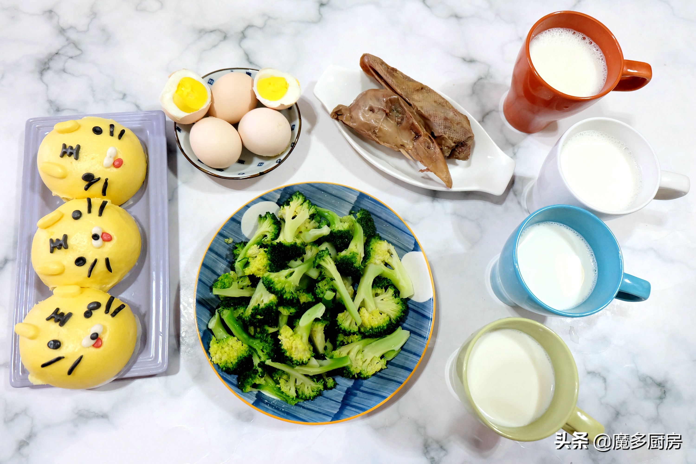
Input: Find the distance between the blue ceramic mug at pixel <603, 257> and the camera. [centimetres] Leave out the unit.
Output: 47.2
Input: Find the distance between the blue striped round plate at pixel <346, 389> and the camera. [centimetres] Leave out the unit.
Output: 47.7
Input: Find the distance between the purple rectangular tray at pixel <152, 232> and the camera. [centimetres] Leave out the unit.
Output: 51.1
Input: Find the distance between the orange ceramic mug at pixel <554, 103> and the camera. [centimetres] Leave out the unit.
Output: 49.1
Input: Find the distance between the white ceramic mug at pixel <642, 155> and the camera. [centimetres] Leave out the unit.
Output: 49.4
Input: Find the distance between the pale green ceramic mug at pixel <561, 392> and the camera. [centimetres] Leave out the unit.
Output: 45.9
